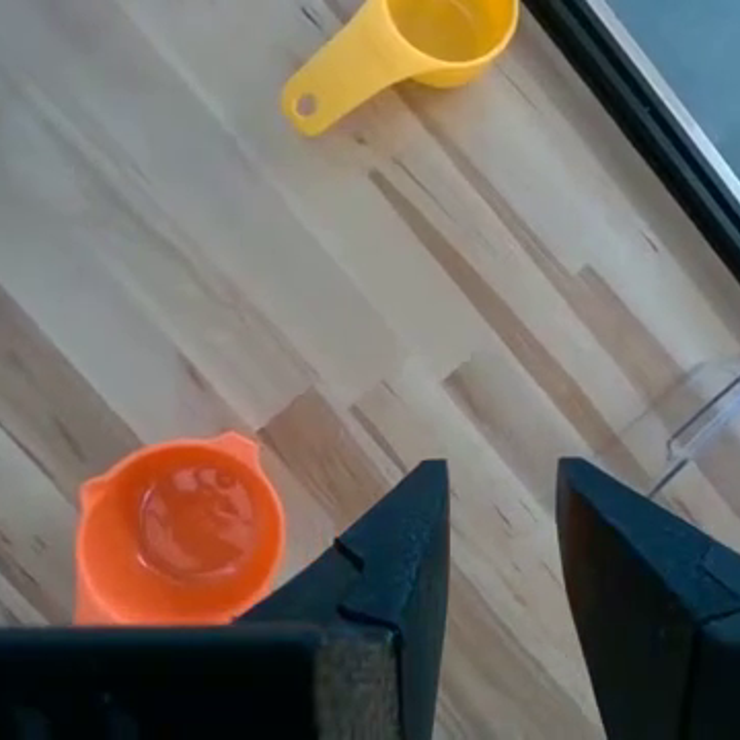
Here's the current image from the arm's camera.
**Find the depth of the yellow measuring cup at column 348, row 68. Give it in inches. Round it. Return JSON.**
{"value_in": 13}

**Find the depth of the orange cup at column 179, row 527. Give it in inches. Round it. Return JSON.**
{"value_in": 13}

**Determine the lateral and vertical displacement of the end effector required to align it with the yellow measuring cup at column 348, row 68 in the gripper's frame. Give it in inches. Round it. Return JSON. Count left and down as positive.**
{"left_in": 2, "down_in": -3}

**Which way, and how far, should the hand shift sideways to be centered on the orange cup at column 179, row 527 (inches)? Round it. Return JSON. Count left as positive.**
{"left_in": 6}

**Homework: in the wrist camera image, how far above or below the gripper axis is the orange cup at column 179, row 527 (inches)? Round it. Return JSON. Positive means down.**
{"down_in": 5}

